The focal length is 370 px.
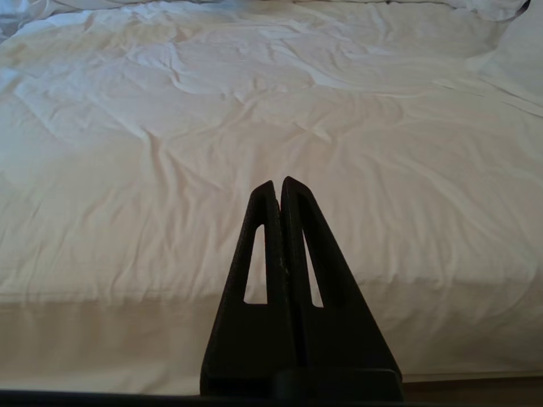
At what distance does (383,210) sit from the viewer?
1.645 feet

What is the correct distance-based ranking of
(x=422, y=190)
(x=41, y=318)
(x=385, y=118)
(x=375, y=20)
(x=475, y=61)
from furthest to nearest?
1. (x=375, y=20)
2. (x=475, y=61)
3. (x=385, y=118)
4. (x=422, y=190)
5. (x=41, y=318)

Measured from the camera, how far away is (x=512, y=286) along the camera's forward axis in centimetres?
46.4

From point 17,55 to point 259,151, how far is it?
727 millimetres

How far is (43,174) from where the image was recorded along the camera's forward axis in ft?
1.754

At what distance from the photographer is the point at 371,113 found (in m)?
0.690

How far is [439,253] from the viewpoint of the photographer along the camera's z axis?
0.469 meters

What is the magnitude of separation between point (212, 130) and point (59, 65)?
477 millimetres

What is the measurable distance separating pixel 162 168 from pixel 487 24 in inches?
38.79

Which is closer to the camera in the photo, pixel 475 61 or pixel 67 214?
pixel 67 214

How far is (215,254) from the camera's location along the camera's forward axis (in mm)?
453

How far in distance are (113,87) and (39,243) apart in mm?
419

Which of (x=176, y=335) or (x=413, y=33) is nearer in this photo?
(x=176, y=335)

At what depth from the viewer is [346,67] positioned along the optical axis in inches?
32.96

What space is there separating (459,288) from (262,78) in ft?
1.836

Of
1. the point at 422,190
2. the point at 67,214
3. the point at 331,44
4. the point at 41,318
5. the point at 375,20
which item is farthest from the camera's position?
the point at 375,20

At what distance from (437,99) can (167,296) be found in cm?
61.6

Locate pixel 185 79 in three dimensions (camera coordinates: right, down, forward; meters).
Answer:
(-0.186, -0.266, 0.780)

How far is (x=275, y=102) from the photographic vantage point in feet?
2.347

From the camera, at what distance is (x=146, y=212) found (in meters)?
0.484

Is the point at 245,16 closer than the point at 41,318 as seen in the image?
No

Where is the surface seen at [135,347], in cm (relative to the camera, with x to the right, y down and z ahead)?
(-18.9, 20.0, 49.1)

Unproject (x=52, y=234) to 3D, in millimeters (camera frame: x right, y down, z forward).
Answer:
(-290, 41, 461)
